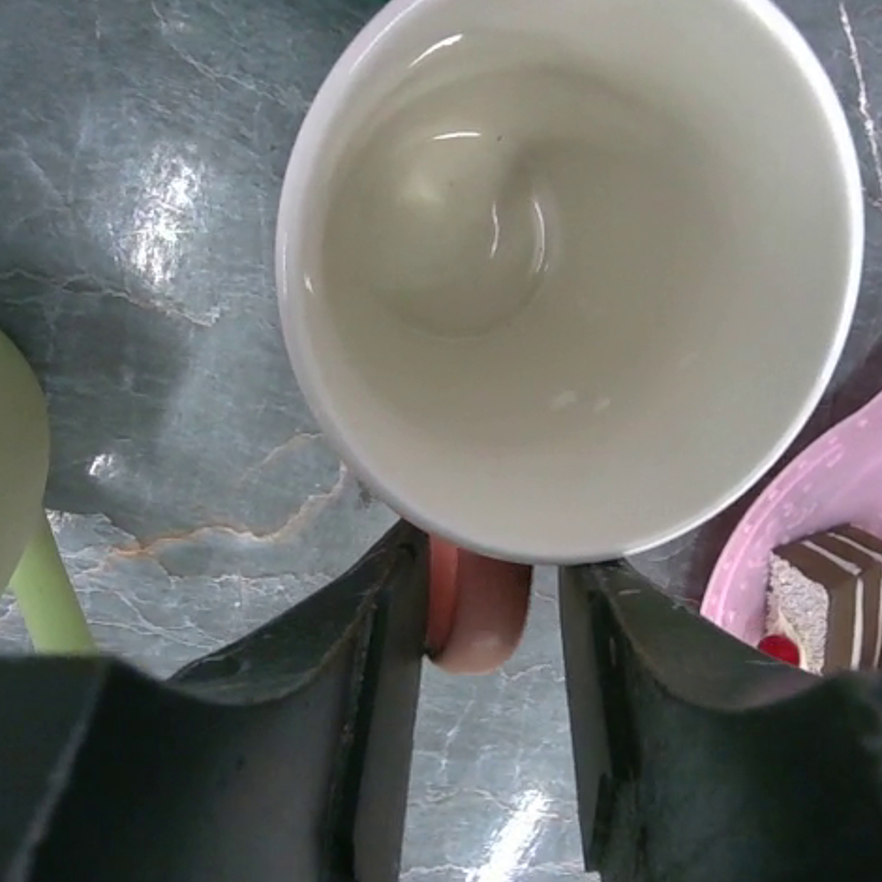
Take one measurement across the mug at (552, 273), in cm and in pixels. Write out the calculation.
Real size: about 7.4 cm
Opposite edges: (278, 273), (858, 273)
Apparent size = 858 - 278 = 580 px
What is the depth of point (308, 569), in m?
0.209
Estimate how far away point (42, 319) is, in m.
0.173
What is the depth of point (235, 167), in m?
0.173
